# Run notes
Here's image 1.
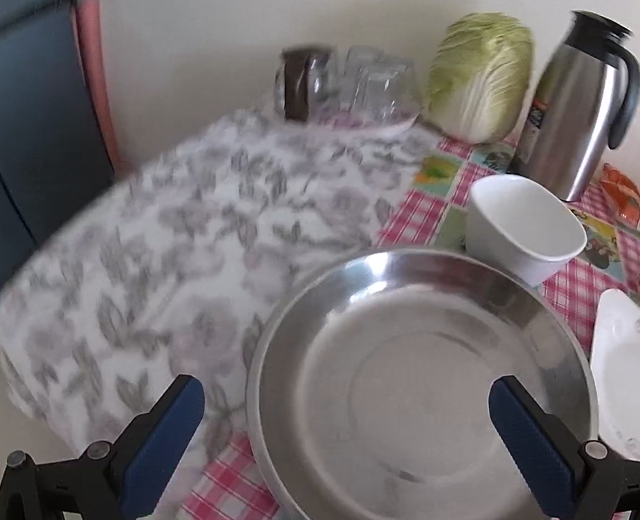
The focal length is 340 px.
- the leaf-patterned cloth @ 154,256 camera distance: 300 mm
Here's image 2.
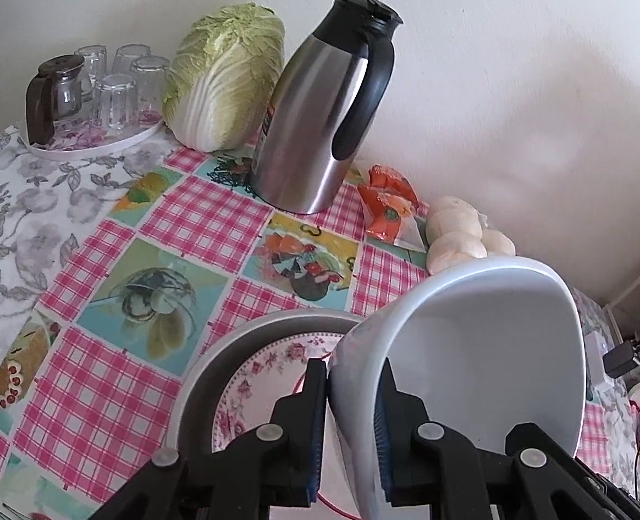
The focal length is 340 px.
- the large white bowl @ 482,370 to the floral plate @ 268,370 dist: 152 mm
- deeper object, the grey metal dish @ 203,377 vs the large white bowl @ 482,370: the grey metal dish
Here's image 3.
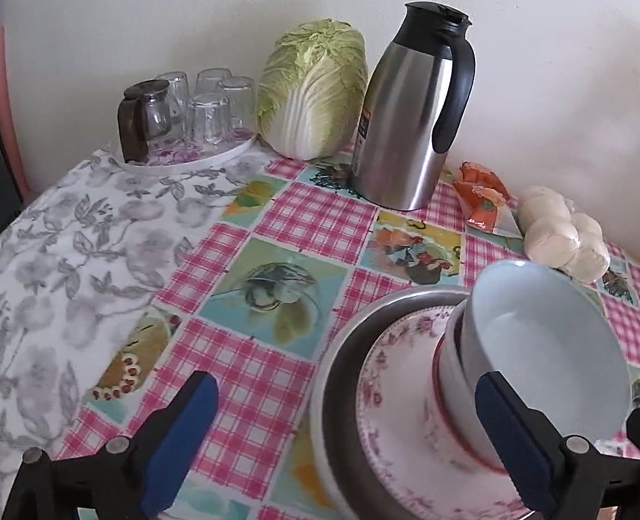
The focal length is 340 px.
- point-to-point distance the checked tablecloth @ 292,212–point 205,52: 437 mm
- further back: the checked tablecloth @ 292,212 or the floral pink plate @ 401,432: the checked tablecloth
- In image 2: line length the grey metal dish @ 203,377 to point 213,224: 205 mm
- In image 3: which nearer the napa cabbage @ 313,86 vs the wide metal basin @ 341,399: the wide metal basin
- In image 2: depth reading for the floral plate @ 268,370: 236 mm
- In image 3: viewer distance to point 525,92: 436 mm
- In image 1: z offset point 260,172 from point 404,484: 230 mm
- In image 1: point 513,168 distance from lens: 435 mm
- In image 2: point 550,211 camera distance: 553 mm
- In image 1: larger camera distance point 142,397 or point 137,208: point 137,208
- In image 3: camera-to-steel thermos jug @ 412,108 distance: 356 mm
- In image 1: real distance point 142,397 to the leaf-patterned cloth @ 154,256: 143 mm
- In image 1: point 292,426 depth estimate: 189 mm
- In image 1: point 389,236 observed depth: 319 mm
